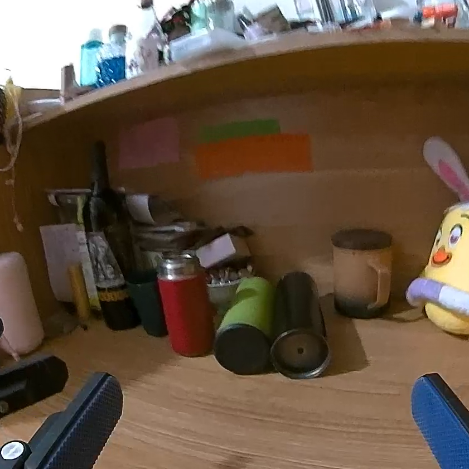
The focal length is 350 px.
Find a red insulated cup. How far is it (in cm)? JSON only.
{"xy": [180, 274], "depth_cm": 40.2}
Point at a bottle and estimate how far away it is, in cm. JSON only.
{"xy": [105, 218], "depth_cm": 46.0}
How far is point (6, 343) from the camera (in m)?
0.413
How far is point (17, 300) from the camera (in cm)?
41.8
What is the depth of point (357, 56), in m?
0.301
